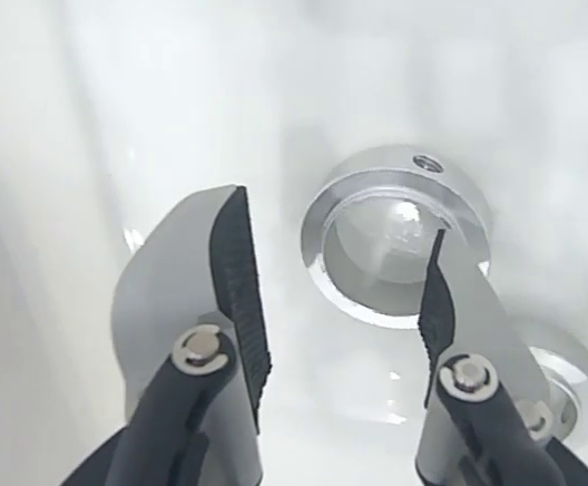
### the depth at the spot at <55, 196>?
roughly 18.3 centimeters

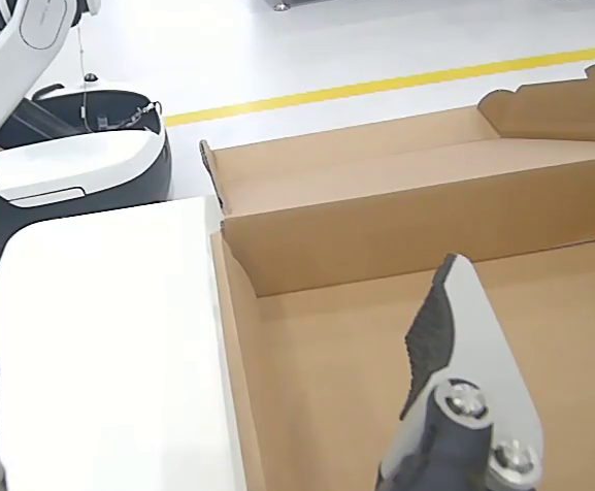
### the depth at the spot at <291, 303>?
roughly 36.1 centimeters

